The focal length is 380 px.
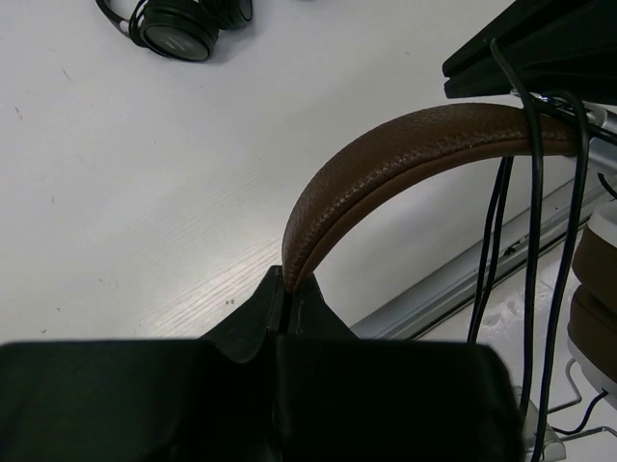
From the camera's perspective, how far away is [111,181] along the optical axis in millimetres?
382

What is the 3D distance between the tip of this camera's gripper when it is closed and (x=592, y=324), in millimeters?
130

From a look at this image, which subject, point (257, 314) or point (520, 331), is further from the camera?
point (520, 331)

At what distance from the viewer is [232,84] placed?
38.6cm

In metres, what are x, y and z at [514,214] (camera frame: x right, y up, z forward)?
(0.200, 0.020, 0.365)

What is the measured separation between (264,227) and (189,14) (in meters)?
0.201

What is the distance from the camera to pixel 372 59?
1.256ft

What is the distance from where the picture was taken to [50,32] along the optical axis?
0.399 m

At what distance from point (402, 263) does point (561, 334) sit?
159 mm

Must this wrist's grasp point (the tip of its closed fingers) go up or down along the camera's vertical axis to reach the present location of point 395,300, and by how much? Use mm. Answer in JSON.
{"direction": "down", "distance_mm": 47}

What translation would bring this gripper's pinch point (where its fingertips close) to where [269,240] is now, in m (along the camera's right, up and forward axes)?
(-0.032, 0.011, 0.221)

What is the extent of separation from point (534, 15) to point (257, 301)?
132mm

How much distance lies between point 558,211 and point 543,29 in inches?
11.43

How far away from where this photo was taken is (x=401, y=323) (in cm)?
36.0

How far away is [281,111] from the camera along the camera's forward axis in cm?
38.2

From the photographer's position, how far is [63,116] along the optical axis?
1.279 feet

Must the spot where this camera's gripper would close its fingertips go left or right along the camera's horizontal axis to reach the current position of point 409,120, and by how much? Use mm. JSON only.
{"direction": "right", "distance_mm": 36}

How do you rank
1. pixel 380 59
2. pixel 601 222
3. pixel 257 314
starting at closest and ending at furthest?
pixel 257 314
pixel 601 222
pixel 380 59

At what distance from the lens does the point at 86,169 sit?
1.259ft

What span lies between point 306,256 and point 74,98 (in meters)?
0.399

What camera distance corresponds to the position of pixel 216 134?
382 mm

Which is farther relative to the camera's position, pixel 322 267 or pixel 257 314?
pixel 322 267

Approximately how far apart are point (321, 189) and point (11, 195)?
412mm

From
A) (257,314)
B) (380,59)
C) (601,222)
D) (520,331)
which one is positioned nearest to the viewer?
(257,314)

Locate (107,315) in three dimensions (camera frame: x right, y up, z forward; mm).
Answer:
(-198, -79, 370)

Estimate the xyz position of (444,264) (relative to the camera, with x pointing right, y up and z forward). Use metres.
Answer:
(0.131, -0.029, 0.363)
